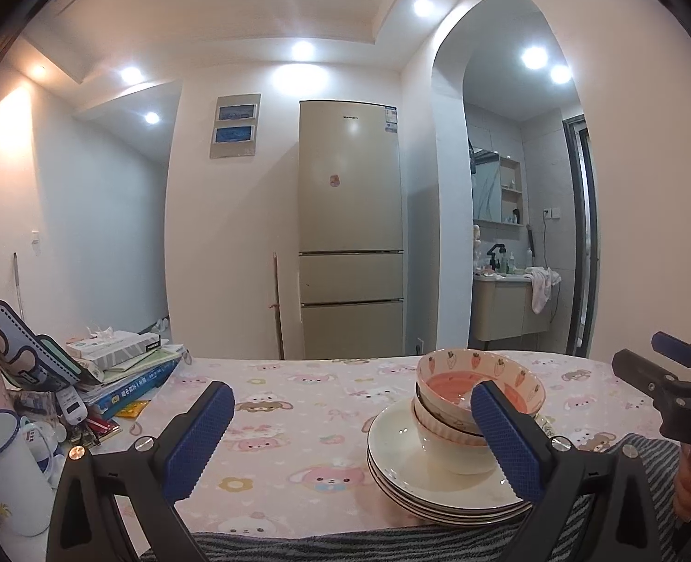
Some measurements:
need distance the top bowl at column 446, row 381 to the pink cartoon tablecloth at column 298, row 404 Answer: Around 24 cm.
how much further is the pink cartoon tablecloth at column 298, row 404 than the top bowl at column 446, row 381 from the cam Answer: Estimated 14 cm.
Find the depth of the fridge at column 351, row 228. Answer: I'd say 138 cm.
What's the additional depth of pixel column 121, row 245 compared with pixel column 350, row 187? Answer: It's 116 cm deeper.
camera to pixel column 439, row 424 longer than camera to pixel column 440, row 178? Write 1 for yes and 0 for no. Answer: 0
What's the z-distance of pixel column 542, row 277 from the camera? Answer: Maybe 165 cm.
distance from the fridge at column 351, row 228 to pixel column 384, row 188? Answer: My estimate is 28 cm.
